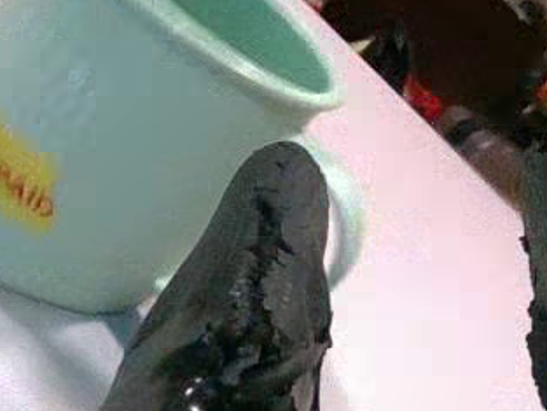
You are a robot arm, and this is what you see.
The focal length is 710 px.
hey which is further back, the point at (48,56) or the point at (103,301)
Tell me briefly.
Farther: the point at (103,301)
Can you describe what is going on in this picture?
A pale green mug with a yellow patch and red lettering stands on a whitish surface, with its handle partly hidden behind a dark, cracked gripper finger. Part of another dark finger shows at the right edge. Beyond the surface, at the upper right, is a dark, blurry area with some red and orange bits.
What's the difference between how far the point at (74,376) is and how far the point at (310,257) is from the camera? Tell me briefly.
Around 9.5cm, I think.
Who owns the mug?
The photo doesn't show who owns it.
Compute the norm of the vector from the point at (254,338) to the mug at pixel (116,111). Tell me briefly.
That's roughly 9.2cm.
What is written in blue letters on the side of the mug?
The letters are red, not blue; the visible part seems to read "MAID".
